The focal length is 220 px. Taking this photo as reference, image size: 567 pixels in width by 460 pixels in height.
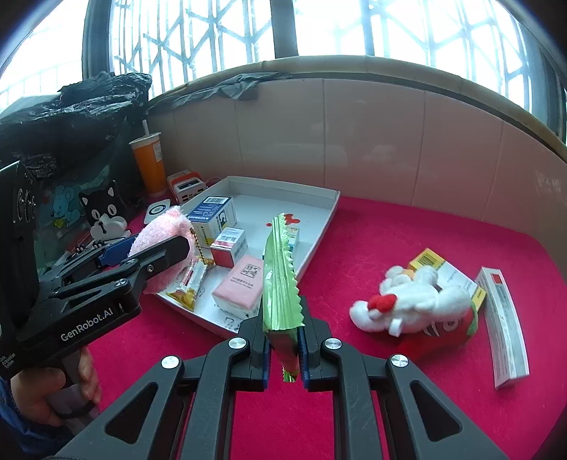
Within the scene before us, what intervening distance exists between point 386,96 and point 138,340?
54.6cm

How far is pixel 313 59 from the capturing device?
1.048 feet

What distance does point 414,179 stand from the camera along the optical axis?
371 mm

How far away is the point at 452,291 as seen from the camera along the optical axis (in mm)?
142

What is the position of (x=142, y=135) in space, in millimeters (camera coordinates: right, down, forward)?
(-407, -322, 490)

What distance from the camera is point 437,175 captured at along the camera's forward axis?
13.52 inches

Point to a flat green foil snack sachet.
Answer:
(279, 276)

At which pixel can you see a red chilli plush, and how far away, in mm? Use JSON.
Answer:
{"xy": [418, 304], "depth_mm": 147}

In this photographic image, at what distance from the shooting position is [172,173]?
22.94 inches

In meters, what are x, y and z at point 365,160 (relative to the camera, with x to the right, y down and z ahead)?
(0.171, -0.168, 0.391)

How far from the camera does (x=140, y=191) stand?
559mm

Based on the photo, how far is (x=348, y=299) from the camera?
9.55 inches

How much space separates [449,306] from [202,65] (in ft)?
2.95

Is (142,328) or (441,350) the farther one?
(142,328)

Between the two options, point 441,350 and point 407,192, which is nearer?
point 441,350

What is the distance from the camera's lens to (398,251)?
299 mm

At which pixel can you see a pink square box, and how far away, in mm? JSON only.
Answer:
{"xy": [243, 287], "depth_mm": 229}

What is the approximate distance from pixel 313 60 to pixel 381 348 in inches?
19.66

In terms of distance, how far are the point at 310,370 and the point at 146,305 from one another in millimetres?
265

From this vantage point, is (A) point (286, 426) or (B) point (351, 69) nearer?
(A) point (286, 426)
